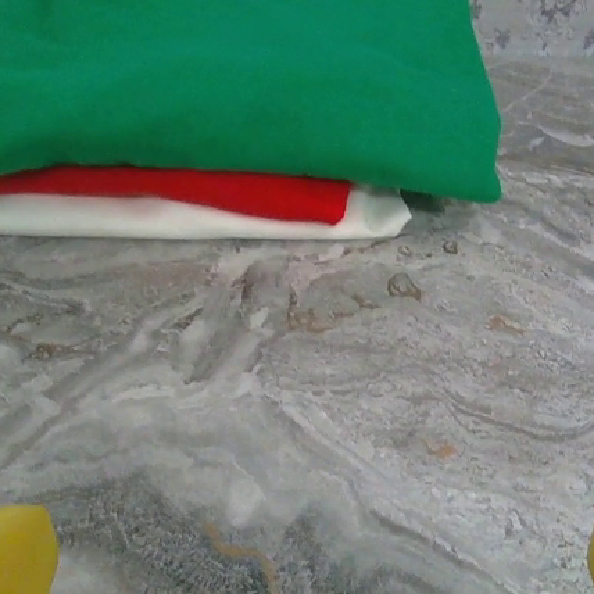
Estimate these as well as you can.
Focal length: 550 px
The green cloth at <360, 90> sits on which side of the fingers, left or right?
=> My answer: right.
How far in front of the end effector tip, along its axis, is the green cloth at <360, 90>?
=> 17.3 cm in the pointing direction.
